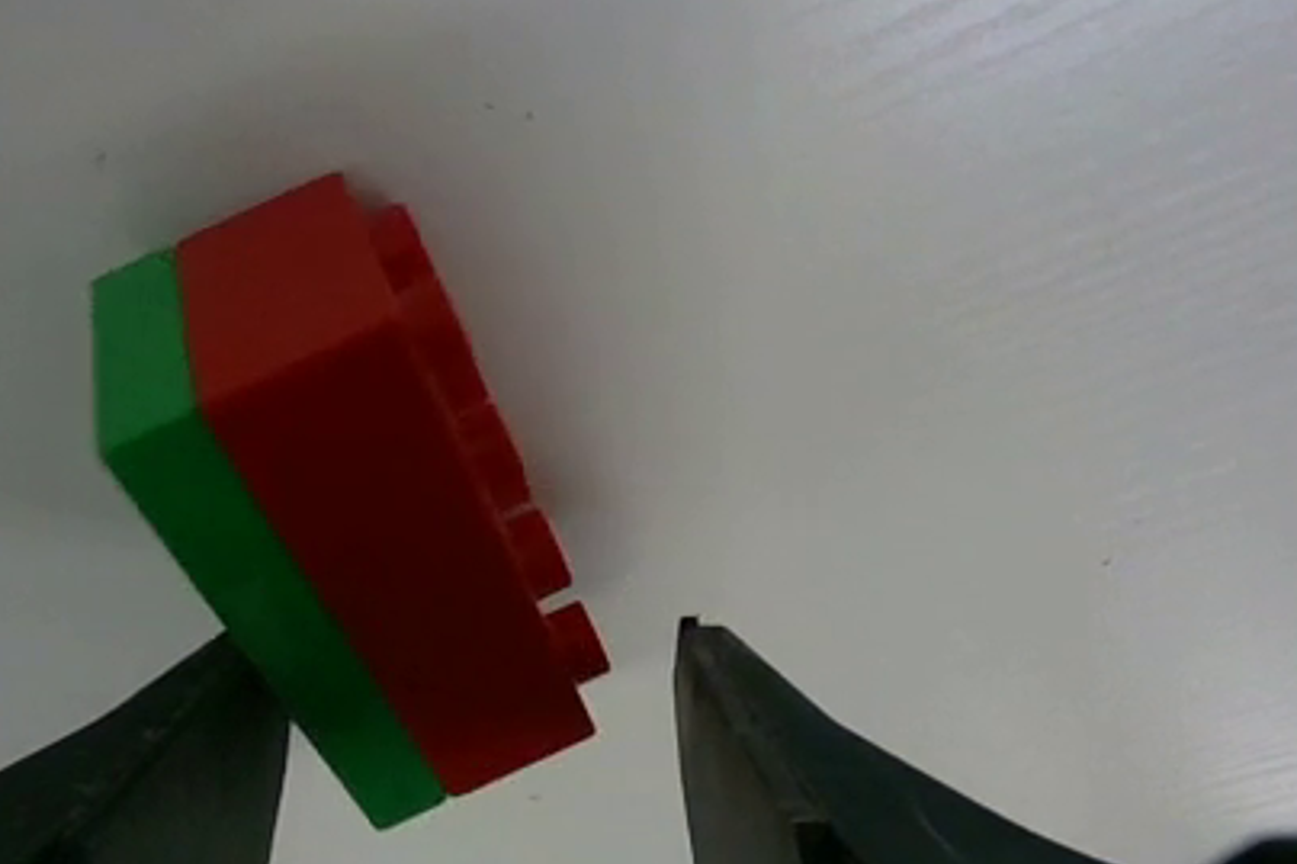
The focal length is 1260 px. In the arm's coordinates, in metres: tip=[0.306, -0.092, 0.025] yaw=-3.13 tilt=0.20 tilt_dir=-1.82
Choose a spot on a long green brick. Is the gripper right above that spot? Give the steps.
Long green brick: at (155, 444)
Spot straight below the gripper: (478, 643)
Error right in the picture ~ -0.028 m
Error up in the picture ~ 0.041 m
Picture right, in the arm's axes = (cos(yaw), sin(yaw)) = (cos(-3.13), sin(-3.13)) = (-1.000, -0.012)
Picture up, in the arm's axes = (-sin(yaw), cos(yaw)) = (0.012, -1.000)
Move = error right * picture right + error up * picture up = -0.028 * (-1.000, -0.012) + 0.041 * (0.012, -1.000) = (0.028, -0.041) m
New position = tip + move = (0.306, -0.092) + (0.028, -0.041) = (0.334, -0.133) m
Distance to move = sqrt(0.028**2 + (-0.041)**2) = 0.050 m
Lined up (within 0.02 m)? 0.050 >= 0.02, so no
